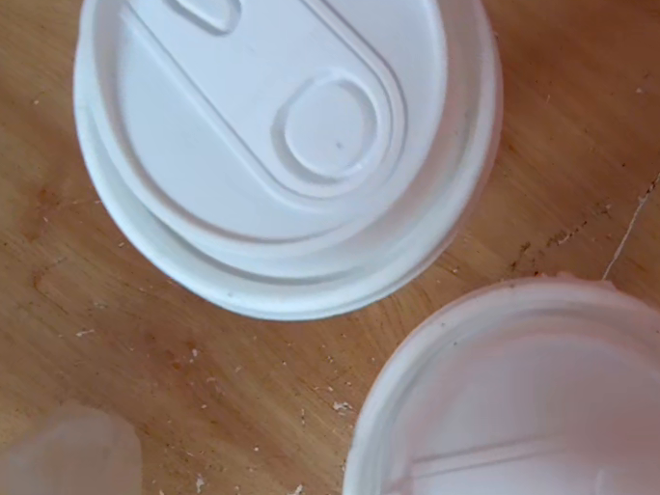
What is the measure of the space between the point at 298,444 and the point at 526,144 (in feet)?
0.564

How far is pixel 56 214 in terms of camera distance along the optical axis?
0.350 meters

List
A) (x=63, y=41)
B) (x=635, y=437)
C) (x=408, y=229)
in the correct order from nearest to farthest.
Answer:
1. (x=635, y=437)
2. (x=408, y=229)
3. (x=63, y=41)

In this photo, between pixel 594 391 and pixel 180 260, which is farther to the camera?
pixel 180 260

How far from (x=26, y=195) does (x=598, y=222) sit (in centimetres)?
27.2

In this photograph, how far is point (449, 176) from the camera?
135 mm

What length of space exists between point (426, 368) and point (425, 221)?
29mm

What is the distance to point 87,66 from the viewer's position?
142 mm

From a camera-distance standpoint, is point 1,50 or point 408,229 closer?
point 408,229

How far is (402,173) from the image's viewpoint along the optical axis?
0.433ft

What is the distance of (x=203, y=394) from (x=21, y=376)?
0.086 meters

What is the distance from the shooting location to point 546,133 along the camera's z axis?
0.987ft

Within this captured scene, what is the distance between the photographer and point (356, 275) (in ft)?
0.458

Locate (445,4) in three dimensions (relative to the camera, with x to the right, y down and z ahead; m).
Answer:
(0.024, -0.045, 0.134)

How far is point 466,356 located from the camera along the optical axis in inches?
4.93

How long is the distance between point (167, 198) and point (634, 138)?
23.3 centimetres

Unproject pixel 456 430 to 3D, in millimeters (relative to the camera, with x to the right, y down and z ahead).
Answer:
(25, 34, 123)

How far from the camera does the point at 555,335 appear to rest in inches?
4.80

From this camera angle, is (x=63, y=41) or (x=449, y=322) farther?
(x=63, y=41)

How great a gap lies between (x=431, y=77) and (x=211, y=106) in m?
0.044

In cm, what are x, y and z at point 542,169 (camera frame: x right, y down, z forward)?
(10.2, -3.5, 30.0)

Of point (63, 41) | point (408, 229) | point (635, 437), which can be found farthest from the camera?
point (63, 41)

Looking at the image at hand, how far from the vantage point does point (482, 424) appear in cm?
12.2
